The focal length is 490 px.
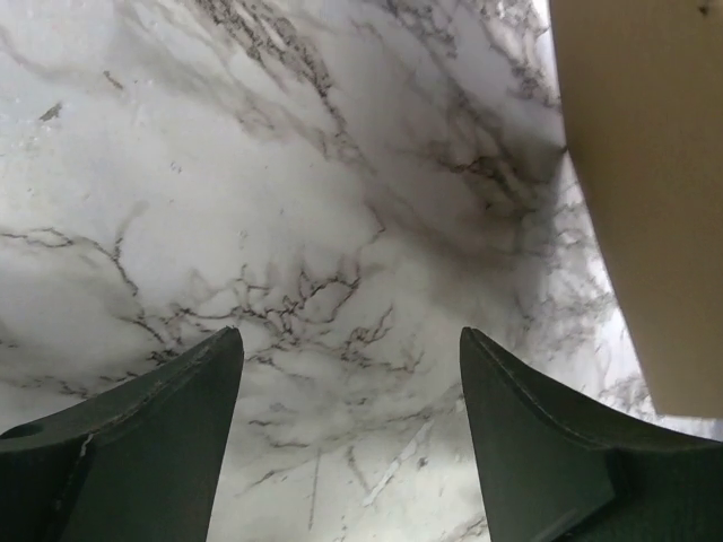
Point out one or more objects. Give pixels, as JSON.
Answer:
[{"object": "paper box", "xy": [702, 203]}]

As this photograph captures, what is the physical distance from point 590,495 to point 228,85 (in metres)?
0.157

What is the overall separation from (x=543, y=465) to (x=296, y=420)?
126 mm

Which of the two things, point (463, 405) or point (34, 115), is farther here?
point (463, 405)

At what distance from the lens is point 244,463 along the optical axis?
0.566 feet

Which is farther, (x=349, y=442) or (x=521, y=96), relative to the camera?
(x=521, y=96)

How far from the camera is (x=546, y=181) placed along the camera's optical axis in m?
0.316

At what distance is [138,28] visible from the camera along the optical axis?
5.73 inches

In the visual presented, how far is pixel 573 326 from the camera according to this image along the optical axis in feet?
1.141

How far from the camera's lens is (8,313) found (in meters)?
0.126

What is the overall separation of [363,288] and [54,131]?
0.399 feet

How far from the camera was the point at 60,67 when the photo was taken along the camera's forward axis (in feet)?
0.435

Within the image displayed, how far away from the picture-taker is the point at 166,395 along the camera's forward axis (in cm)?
9.4

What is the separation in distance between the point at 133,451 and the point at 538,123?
0.297 meters

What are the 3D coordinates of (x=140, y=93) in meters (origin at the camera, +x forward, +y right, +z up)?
(0.147, -0.066, 0.053)

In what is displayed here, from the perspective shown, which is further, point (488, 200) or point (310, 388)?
point (488, 200)

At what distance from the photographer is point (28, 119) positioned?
0.421ft

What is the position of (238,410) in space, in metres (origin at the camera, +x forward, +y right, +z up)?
(0.171, -0.043, -0.049)
